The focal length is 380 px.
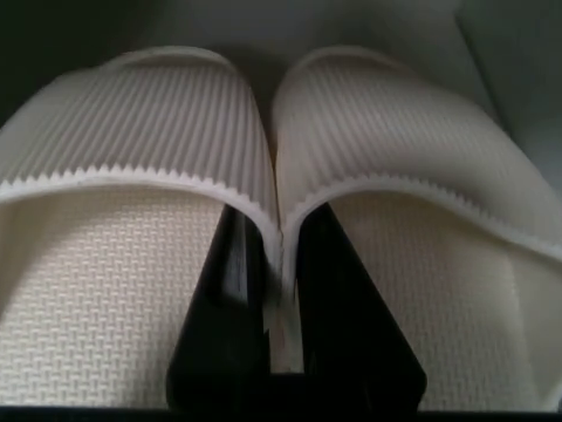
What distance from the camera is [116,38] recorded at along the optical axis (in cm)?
29.2

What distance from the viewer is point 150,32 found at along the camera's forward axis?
29.5 centimetres

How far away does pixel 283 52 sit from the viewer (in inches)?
12.15

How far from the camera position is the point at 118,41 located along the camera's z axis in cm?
29.3

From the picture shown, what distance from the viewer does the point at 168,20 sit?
0.958 feet

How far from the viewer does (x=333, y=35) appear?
0.983 ft

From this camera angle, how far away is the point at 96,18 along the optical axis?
0.286 metres

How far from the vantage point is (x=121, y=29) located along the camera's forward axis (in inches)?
11.47
